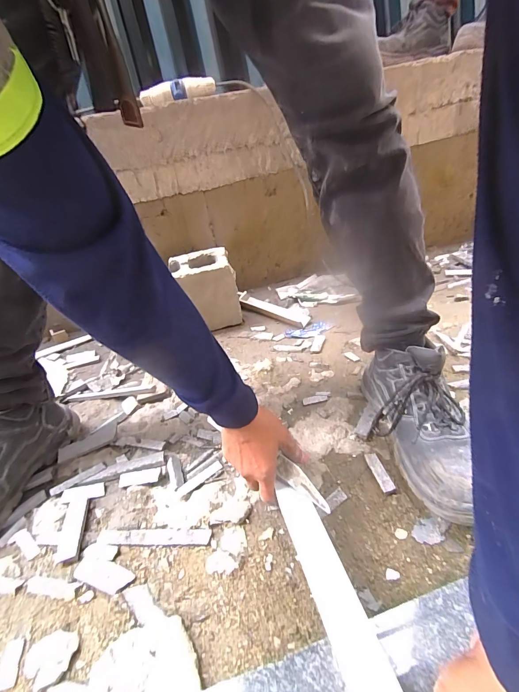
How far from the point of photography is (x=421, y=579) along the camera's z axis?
367mm

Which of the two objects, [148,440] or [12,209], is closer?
[12,209]

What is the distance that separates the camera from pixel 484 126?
0.145 meters

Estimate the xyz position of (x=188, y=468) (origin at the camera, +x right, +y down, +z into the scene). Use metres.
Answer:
(-0.114, 0.198, 0.530)

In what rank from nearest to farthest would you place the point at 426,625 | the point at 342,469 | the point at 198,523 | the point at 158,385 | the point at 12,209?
the point at 12,209 → the point at 426,625 → the point at 198,523 → the point at 342,469 → the point at 158,385

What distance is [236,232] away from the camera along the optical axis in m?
1.031

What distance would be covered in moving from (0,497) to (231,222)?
2.811 feet

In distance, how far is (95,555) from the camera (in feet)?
1.399

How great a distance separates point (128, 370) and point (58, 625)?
1.762ft

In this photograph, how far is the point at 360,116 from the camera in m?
0.313

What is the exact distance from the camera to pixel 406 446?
449mm

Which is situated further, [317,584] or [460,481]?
[460,481]

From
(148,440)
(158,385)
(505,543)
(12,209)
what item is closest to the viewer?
(505,543)

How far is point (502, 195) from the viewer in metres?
0.134

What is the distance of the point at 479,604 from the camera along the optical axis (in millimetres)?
194

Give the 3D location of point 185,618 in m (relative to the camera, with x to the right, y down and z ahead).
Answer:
(-0.081, 0.301, 0.362)

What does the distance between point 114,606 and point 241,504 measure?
0.180 metres

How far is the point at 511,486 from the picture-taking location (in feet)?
0.514

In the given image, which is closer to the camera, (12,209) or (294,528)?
(12,209)

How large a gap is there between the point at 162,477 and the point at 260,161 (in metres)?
0.873

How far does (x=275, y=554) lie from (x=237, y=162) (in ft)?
3.140

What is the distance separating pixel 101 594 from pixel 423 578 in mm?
376

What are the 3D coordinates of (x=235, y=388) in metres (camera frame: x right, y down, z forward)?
(-0.027, 0.049, 0.373)
